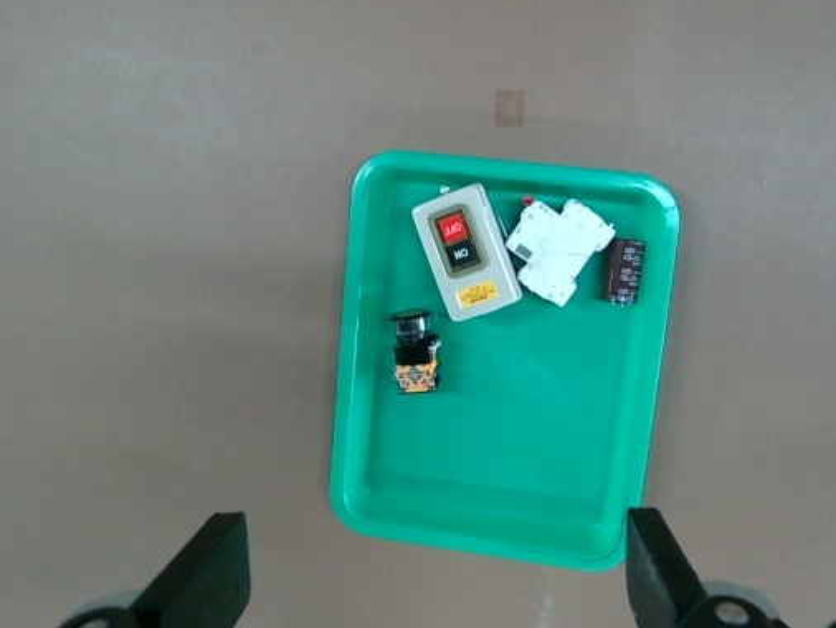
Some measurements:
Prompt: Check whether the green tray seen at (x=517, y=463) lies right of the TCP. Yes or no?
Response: Yes

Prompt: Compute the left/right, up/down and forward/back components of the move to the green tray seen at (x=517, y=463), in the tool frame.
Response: Right: 0.042m, down: 0.132m, forward: 0.385m

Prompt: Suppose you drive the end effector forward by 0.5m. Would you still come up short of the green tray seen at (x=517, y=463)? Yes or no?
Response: No

